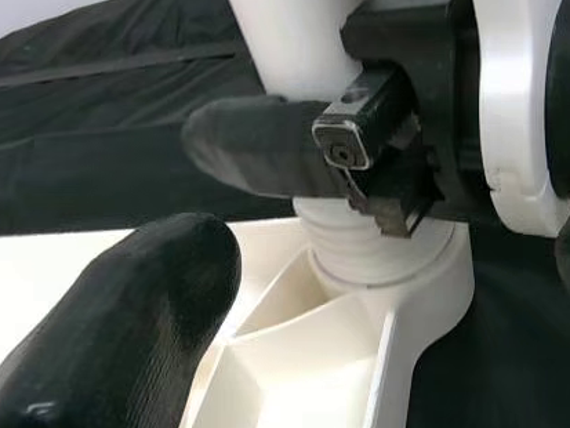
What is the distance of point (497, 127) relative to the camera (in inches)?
4.06

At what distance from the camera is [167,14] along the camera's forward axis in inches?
17.87

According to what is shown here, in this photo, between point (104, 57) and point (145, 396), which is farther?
point (104, 57)

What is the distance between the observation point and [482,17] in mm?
97

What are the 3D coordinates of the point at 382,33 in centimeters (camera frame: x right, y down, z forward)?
(2.0, -3.8, 11.5)

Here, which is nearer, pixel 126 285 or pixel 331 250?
pixel 126 285

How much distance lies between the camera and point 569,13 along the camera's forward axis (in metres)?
0.099

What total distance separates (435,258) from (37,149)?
0.887 feet

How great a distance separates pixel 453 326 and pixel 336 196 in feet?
0.252

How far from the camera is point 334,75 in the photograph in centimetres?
13.4

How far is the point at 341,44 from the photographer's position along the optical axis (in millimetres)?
129

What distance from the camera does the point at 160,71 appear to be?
1.321 feet

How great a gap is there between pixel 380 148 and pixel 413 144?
1.7 centimetres

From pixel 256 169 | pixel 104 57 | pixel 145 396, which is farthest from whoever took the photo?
pixel 104 57

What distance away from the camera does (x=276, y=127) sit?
13.7 cm

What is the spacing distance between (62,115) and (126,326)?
0.375m

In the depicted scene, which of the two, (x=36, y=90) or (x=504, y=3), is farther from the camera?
(x=36, y=90)

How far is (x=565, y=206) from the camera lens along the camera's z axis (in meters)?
0.113

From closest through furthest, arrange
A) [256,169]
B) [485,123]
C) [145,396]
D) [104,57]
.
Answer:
[145,396] → [485,123] → [256,169] → [104,57]

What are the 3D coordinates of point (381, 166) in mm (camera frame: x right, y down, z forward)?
(22, -11, 128)

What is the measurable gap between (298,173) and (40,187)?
0.236 metres

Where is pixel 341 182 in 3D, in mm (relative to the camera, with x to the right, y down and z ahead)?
(13, -7, 128)

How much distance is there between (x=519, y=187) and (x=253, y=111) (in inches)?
2.72
